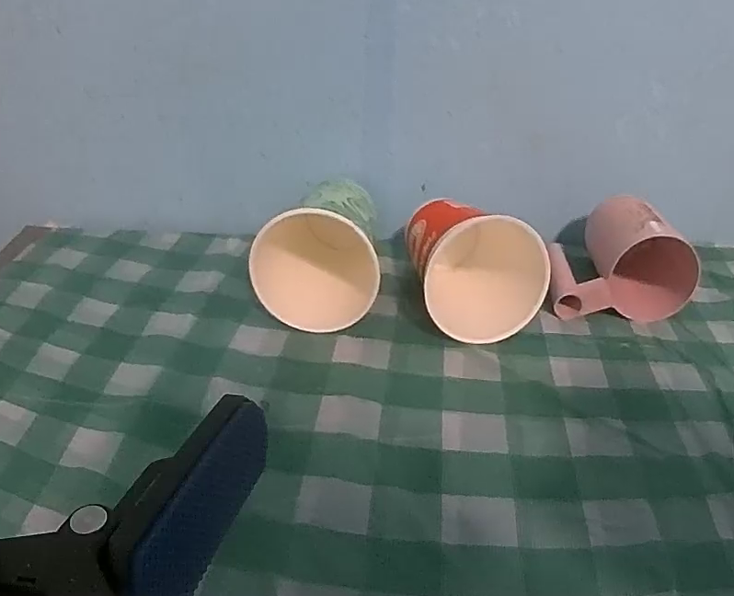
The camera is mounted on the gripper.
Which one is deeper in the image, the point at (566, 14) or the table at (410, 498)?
The point at (566, 14).
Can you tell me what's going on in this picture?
Three cups lie on their sides in a row on a green and white checked cloth against a pale blue wall, with part of a dark gripper in the lower left.
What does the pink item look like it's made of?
It looks like it's made of plastic.
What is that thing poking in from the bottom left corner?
It appears to be a finger of the gripper, black with a dark blue pad.
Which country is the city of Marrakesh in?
Marrakesh is in Morocco.
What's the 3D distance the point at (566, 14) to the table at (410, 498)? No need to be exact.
15 inches.
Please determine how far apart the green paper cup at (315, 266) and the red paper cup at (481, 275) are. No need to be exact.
5 inches.
